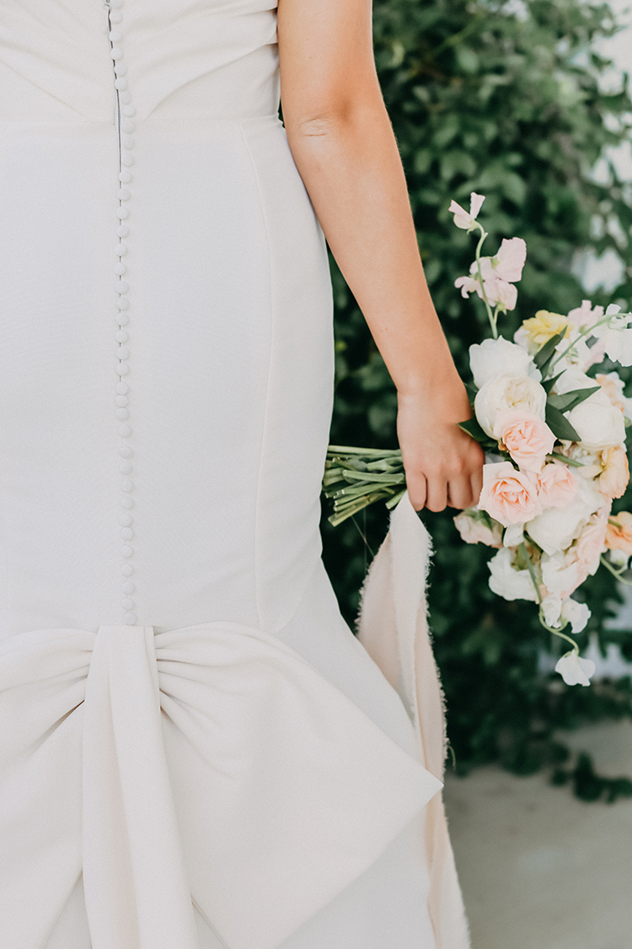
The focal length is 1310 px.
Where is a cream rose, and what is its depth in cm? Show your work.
Pixel: (508, 399)
Edges: (474, 409), (543, 389)
Size in the image = √((543 − 474)² + (409 − 389)²) = 72 px
True size ≈ 5.1 cm
Distance = focal length × true size / size in the image = 1310 × 5.1 / 72 = 92.8 cm
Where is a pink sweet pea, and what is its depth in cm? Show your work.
Pixel: (497, 274)
Edges: (465, 296), (525, 244)
Size in the image = √((525 − 465)² + (296 − 244)²) = 79 px
True size ≈ 6.0 cm
Distance = focal length × true size / size in the image = 1310 × 6.0 / 79 = 99.5 cm
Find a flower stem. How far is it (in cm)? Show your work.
Pixel: (482, 286)
Edges: (476, 221), (495, 339)
Size in the image = √((495 − 476)² + (339 − 221)²) = 120 px
True size ≈ 9.3 cm
Distance = focal length × true size / size in the image = 1310 × 9.3 / 120 = 101.5 cm
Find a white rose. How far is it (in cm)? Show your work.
Pixel: (565, 520)
Edges: (539, 545), (596, 491)
Size in the image = √((596 − 539)² + (545 − 491)²) = 79 px
True size ≈ 5.6 cm
Distance = focal length × true size / size in the image = 1310 × 5.6 / 79 = 92.9 cm
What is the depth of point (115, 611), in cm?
82.1
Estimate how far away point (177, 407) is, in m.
0.80
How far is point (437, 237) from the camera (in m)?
1.35
